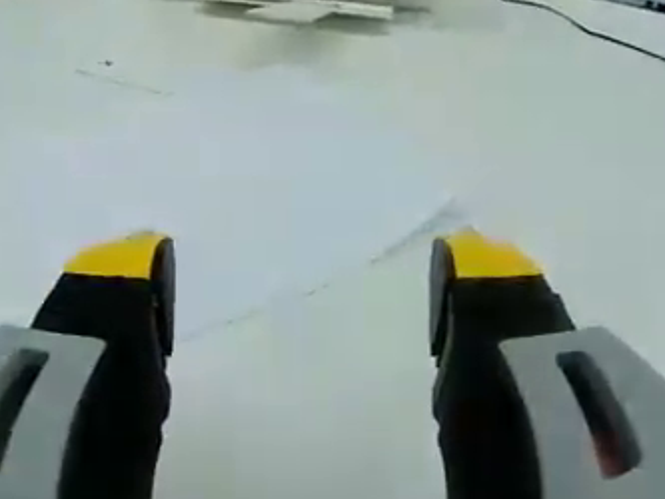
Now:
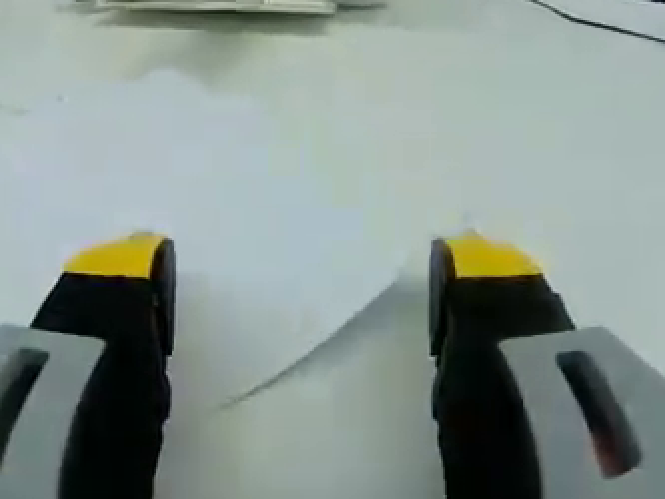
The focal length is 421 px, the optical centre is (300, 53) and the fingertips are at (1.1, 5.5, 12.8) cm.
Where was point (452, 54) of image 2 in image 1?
[486, 61]
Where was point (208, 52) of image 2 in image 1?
[280, 46]
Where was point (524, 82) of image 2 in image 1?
[538, 89]
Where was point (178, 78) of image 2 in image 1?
[252, 71]
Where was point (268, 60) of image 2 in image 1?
[331, 57]
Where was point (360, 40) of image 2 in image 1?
[411, 42]
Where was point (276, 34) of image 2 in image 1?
[338, 32]
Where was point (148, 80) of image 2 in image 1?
[226, 72]
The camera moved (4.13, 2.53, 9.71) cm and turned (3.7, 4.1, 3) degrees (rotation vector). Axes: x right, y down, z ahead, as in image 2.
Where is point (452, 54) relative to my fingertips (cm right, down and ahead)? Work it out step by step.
Same point in image 1: (486, 61)
Lens distortion: small
Corrected for the turn = (486, 61) rotated by (-3.7, -4.1, -3) degrees = (452, 79)
Shift in y = 79 - 54 = 25 px
Pixels from centre = 79 - 53 = 26 px
Depth = (focal length * move down - pixels from centre * move ahead) / shift = (421 * 2.53 - 26 * 9.71) / 25 = (1065.13 - 252.46) / 25 = 812.67 / 25 = 32.5 cm
Right of the camera: about 12.2 cm
Down from the camera: about 0.1 cm
Offset = (right, down, depth) - fingertips = (12.2, 0.1, 32.5) - (1.1, 5.5, 12.8) = (11.1, -5.4, 19.7) cm
Between the fingers? no
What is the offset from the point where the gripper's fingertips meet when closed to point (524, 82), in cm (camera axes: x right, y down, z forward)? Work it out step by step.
Same point in image 1: (538, 89)
Lens distortion: too large to triangulate
Depth: about 26.4 cm
Right of the camera: about 15.6 cm
Down from the camera: about 2.0 cm
Offset = (right, down, depth) - fingertips = (15.6, 2.0, 26.4) - (1.1, 5.5, 12.8) = (14.5, -3.5, 13.6) cm
Between the fingers? no
